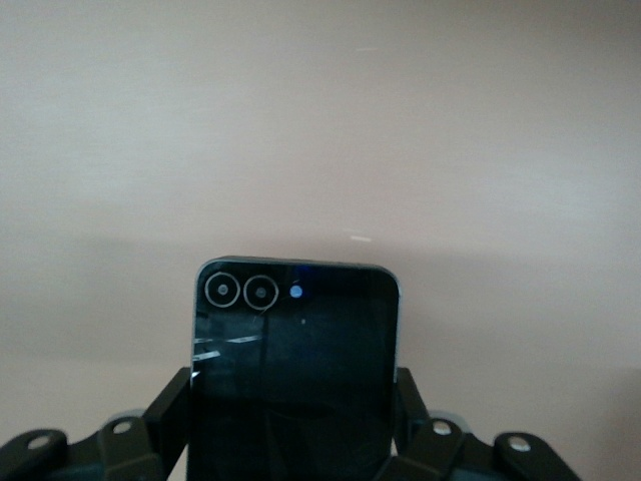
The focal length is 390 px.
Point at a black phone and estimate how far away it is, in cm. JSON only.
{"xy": [294, 353], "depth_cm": 14.5}
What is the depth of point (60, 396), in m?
0.27
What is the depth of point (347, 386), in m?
0.14
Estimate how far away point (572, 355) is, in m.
0.32
